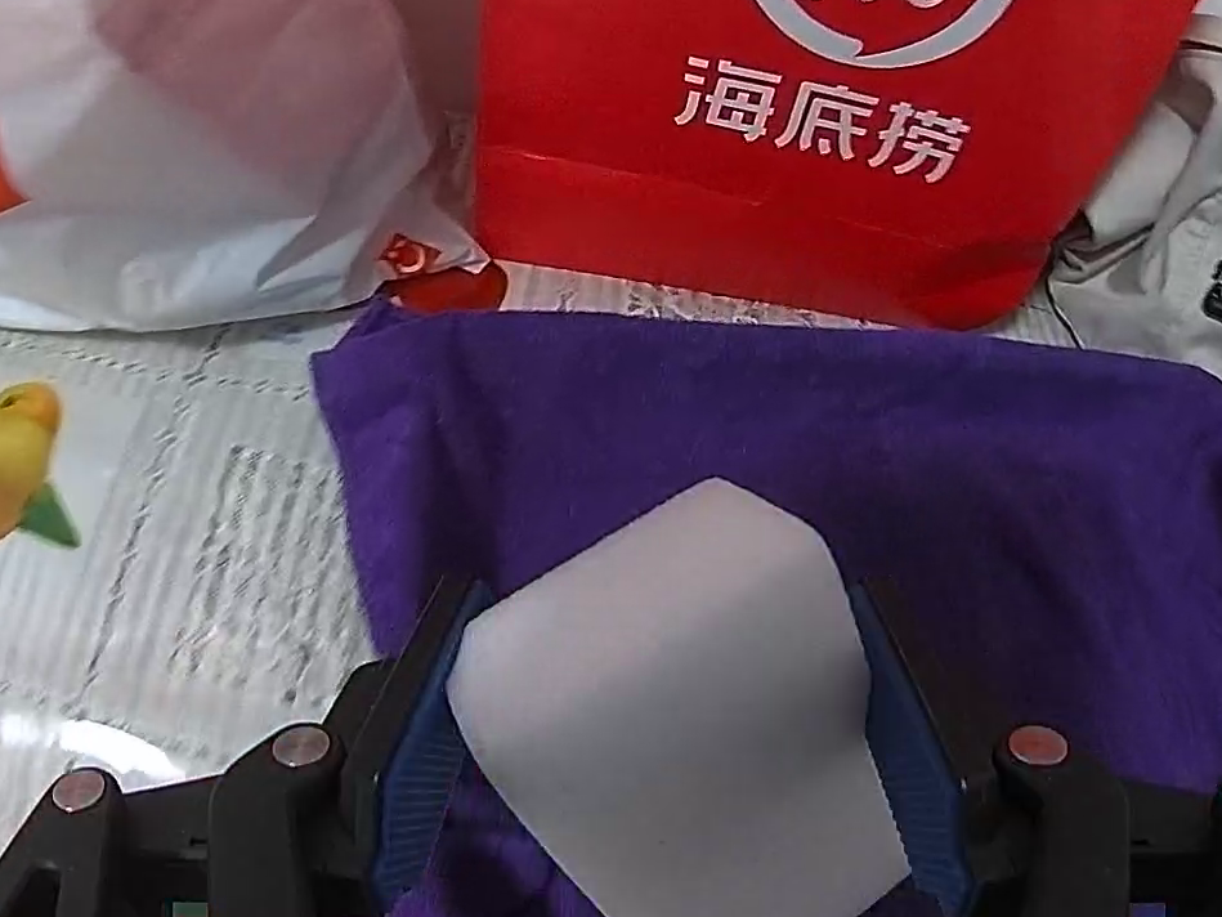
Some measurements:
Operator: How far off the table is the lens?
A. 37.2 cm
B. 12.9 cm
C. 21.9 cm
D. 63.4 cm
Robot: C
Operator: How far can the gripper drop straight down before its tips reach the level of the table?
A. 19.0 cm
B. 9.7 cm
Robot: B
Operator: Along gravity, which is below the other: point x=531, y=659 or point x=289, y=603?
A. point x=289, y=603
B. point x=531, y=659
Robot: A
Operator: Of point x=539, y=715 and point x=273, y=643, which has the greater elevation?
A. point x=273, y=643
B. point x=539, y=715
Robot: B
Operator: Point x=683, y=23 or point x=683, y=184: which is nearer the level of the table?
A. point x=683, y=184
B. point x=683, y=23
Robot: A
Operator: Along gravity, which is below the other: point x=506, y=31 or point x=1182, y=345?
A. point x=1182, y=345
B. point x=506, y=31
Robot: A
